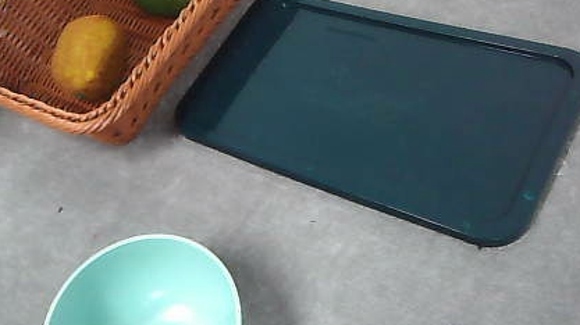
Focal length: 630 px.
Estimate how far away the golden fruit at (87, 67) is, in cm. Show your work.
Real size ~ 7.2 cm
Opposite edges: (76, 97), (106, 16)
Apparent size = sqrt((106 - 76)**2 + (97 - 16)**2) = 86 px
Distance = focal length * real size / apparent size = 630 * 7.2 / 86 = 52.7 cm
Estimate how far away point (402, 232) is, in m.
0.40
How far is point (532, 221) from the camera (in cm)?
38.1
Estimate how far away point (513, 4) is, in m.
0.47
